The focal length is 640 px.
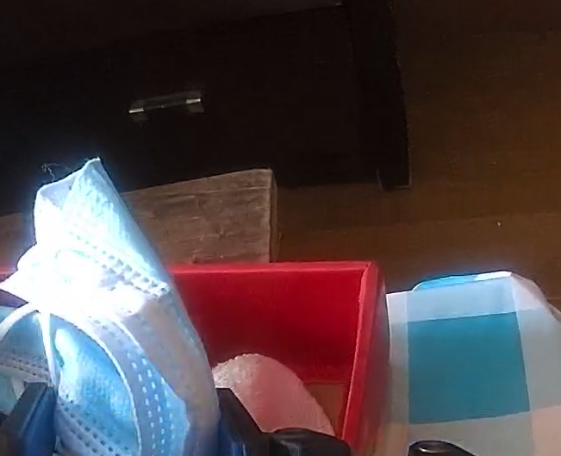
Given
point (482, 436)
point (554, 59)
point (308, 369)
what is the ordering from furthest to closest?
point (554, 59)
point (308, 369)
point (482, 436)

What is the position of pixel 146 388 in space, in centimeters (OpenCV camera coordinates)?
(-2.3, 2.9, 11.1)

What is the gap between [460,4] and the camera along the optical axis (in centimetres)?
98.1

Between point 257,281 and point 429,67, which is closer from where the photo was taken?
point 257,281

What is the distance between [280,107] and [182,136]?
126 mm

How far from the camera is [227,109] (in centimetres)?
72.0

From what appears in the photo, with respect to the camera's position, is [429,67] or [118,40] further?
[429,67]

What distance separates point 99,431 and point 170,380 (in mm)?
19

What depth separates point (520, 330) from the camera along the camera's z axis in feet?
0.944

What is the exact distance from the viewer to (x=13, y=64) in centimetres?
69.1

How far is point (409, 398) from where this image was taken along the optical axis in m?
0.275

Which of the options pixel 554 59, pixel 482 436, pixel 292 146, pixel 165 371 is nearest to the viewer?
pixel 165 371

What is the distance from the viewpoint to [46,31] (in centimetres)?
65.6

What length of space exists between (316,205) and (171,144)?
188mm

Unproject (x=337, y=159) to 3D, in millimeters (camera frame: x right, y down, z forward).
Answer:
(68, -79, 755)

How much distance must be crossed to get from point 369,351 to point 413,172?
59.7cm

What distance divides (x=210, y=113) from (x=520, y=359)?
52.1 cm

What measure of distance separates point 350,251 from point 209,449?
60.8 cm

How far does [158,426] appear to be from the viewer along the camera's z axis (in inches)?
4.37

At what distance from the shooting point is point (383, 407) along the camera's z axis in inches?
10.81

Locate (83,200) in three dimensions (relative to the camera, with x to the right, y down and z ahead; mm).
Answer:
(-39, -6, 124)

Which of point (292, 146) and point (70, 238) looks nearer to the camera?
point (70, 238)

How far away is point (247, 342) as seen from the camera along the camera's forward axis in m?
0.288
